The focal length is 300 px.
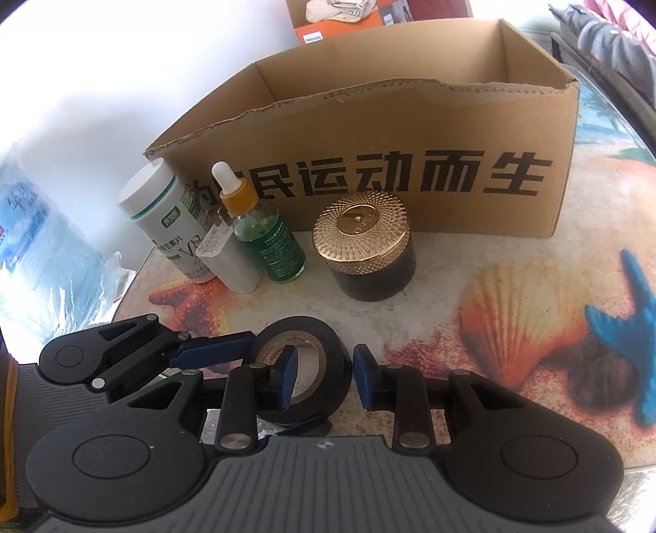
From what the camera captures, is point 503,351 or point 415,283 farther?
point 415,283

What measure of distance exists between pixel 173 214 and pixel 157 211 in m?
0.013

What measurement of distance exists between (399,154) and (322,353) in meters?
0.112

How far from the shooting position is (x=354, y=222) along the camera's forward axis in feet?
0.546

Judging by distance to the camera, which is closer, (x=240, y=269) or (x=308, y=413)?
(x=308, y=413)

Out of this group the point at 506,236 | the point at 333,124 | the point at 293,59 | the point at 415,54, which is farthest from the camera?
the point at 293,59

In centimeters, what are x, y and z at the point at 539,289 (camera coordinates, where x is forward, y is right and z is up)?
(14.8, 12.5, -0.6)

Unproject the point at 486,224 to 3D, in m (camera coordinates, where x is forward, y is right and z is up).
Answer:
(0.174, 0.102, 0.035)

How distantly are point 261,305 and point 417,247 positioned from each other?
115mm

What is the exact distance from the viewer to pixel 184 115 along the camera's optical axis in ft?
0.784

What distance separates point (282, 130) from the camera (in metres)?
0.160

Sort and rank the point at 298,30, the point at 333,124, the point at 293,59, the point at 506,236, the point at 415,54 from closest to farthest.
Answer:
the point at 333,124 < the point at 506,236 < the point at 415,54 < the point at 293,59 < the point at 298,30

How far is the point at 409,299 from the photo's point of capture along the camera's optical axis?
0.177m

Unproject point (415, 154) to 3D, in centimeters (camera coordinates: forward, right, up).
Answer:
(14.8, 4.8, 6.6)

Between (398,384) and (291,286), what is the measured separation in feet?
0.459

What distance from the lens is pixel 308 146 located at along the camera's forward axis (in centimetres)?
16.6

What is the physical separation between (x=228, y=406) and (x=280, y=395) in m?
0.025

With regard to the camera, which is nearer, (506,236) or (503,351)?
(503,351)

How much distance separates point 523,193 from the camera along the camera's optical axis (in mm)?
142

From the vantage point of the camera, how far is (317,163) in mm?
176

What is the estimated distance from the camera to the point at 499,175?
0.139 metres

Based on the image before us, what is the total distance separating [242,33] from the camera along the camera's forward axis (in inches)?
35.15

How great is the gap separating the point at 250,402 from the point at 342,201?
0.138 m
